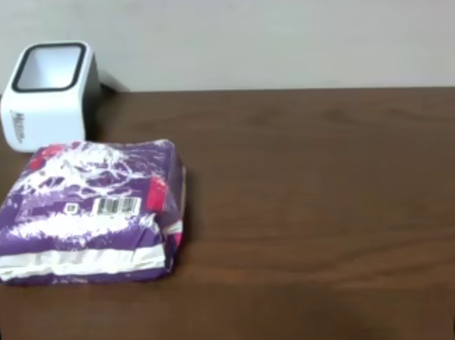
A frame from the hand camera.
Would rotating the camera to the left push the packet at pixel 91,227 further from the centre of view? no
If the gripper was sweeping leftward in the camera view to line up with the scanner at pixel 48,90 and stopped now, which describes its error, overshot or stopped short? stopped short
